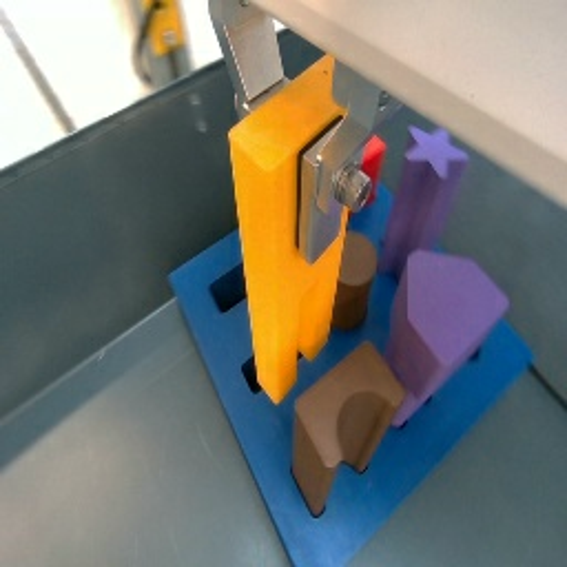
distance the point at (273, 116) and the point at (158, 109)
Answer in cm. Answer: 21.2 centimetres
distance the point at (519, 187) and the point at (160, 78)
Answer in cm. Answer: 36.0 centimetres
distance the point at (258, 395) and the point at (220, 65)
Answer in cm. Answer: 22.2 centimetres
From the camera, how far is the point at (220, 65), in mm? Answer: 313 millimetres
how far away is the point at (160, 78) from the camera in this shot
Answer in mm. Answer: 344 millimetres
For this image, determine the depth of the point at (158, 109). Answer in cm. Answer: 29.8 centimetres
